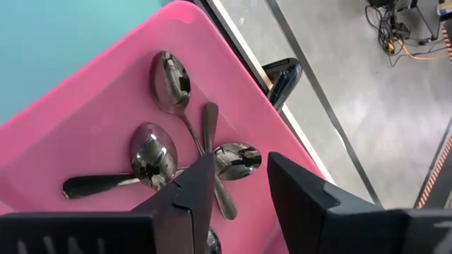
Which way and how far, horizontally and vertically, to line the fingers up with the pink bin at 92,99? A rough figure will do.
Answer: 12 cm to the left / 1 cm up
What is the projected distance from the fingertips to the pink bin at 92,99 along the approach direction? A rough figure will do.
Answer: 8 cm
